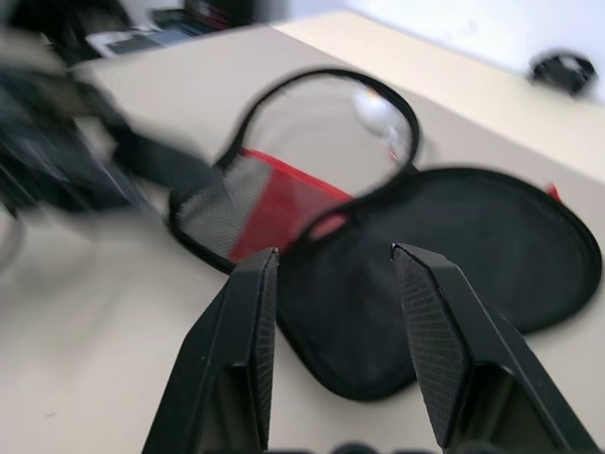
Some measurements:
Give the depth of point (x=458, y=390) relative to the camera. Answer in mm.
Roughly 63 mm.
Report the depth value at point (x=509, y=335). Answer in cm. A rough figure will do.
Roughly 6 cm.
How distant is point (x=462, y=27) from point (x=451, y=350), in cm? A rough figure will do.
Roughly 75 cm.
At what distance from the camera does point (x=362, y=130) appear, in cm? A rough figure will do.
Roughly 42 cm.
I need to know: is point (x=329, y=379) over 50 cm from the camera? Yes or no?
No.
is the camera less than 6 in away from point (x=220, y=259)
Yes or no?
No.
